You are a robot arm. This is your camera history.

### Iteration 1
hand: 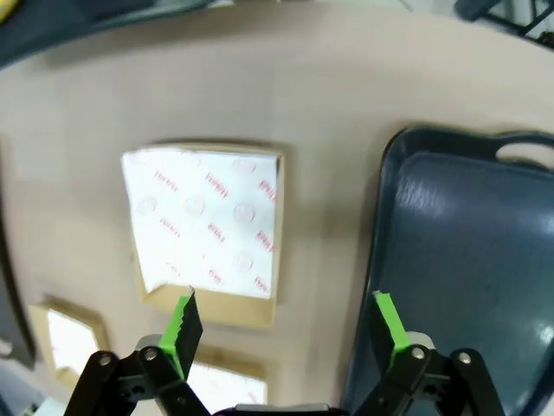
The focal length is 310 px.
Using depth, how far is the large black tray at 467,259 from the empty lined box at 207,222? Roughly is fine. 0.24 meters.
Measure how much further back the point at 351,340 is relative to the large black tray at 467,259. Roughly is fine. 0.04 meters.
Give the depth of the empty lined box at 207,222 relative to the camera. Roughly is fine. 0.28 meters.

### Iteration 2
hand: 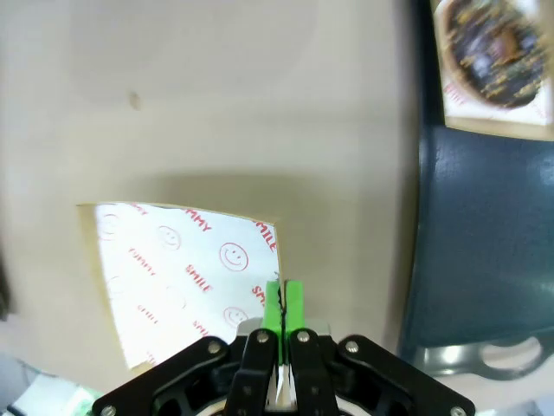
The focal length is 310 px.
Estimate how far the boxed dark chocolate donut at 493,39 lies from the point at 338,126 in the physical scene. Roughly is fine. 0.14 meters.
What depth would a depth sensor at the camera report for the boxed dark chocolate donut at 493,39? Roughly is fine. 0.16 meters.
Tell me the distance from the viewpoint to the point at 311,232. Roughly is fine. 0.25 meters.
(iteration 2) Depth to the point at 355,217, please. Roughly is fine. 0.24 meters.
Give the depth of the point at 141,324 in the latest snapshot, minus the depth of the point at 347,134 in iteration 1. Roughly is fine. -0.05 meters.
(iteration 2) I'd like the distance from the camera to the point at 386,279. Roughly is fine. 0.25 meters.
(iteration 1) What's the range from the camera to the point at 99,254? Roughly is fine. 0.31 meters.
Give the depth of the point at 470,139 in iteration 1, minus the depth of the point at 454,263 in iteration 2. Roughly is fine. -0.03 meters.
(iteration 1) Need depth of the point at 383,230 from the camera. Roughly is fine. 0.24 meters.
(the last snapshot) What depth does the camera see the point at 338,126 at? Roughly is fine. 0.23 meters.
